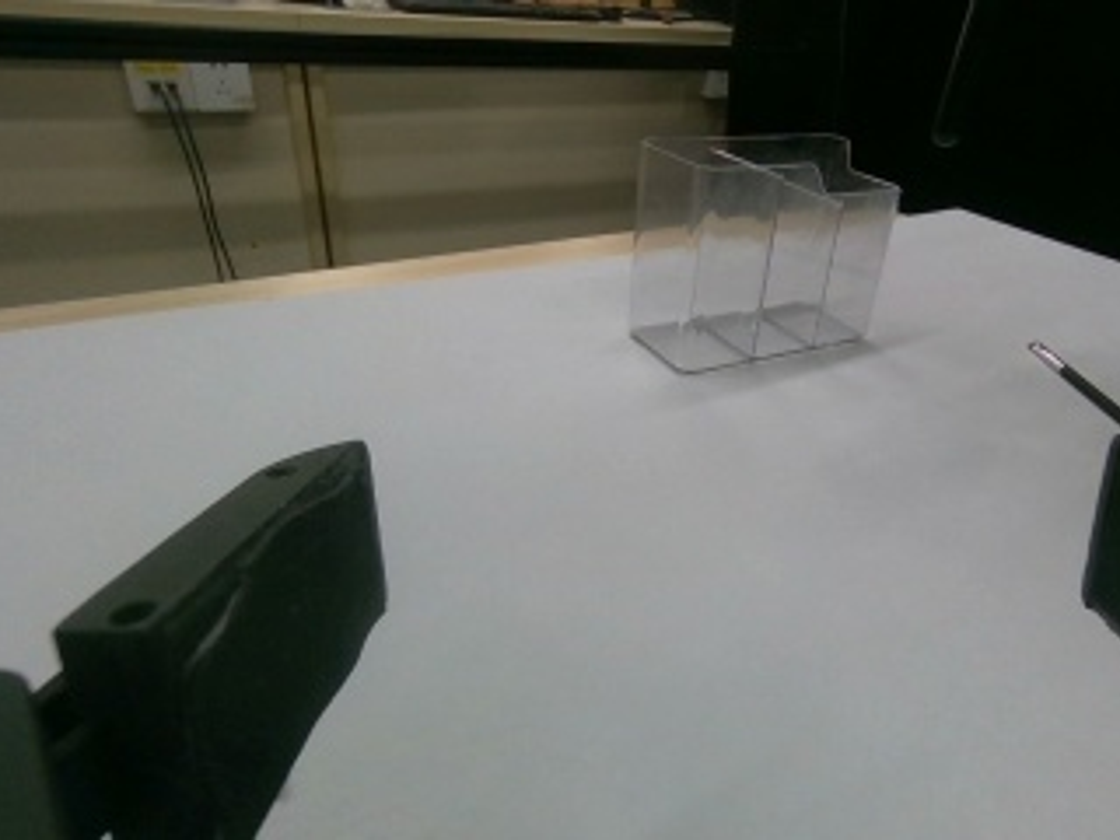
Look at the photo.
If a crop mistakenly cut the wall socket out of the photo, which half was kept, right or left?
A. right B. left
-> A. right
If I push the wall socket from its right side, will it move toward the centre or away from the centre of the photo?
A. away from the centre B. toward the centre
-> A. away from the centre
